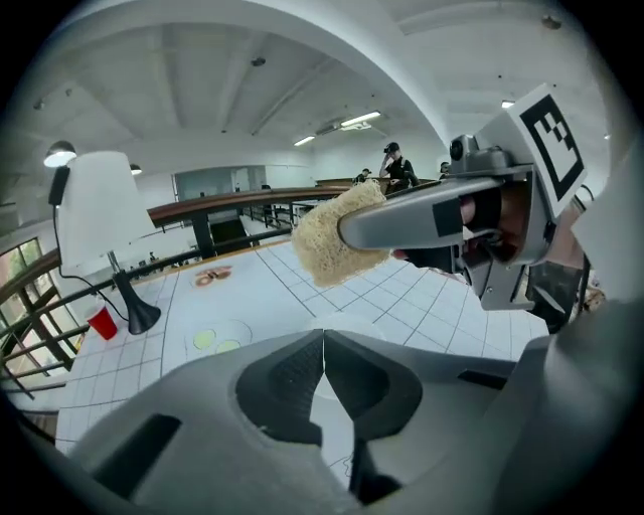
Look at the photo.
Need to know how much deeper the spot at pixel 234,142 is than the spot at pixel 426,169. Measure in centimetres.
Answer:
49 centimeters.
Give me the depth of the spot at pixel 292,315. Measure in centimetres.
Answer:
28 centimeters.
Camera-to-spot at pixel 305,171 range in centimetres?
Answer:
532 centimeters.
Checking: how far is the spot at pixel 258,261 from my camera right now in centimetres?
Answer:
49 centimeters.
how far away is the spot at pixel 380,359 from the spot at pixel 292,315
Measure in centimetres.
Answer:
24 centimeters.
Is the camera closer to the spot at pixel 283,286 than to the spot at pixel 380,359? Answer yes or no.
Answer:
No.
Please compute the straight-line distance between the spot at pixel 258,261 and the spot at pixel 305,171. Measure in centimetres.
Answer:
583 centimeters.
